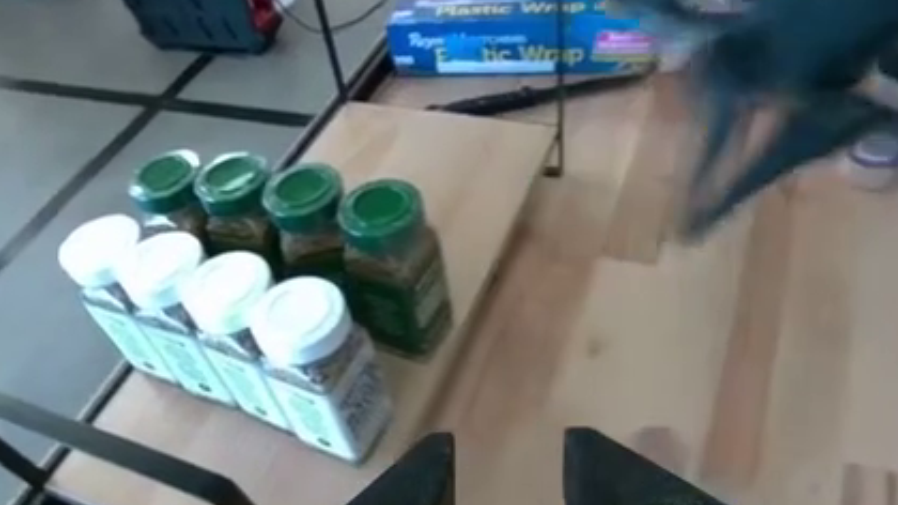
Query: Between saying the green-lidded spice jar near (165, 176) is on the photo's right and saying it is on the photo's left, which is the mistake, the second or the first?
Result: the first
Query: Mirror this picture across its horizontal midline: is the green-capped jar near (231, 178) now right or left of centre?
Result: left
